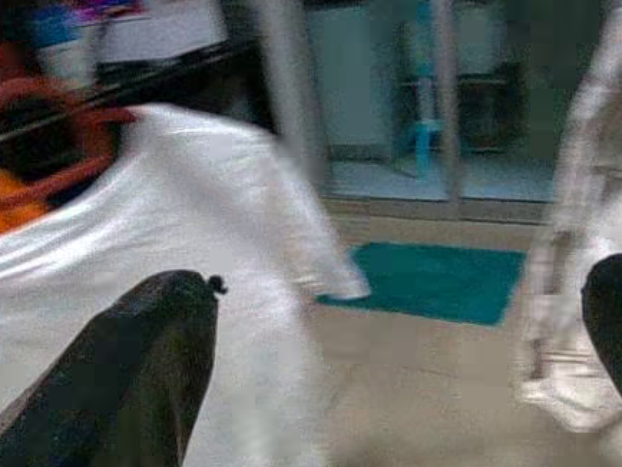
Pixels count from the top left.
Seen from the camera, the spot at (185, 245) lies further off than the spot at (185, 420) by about thirty centimetres.
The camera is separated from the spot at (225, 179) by forty centimetres.
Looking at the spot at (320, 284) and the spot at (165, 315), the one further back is the spot at (320, 284).
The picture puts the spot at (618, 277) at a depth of nine centimetres.
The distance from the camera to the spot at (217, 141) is thirty-nine centimetres.
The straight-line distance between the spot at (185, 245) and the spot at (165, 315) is thirty-one centimetres.
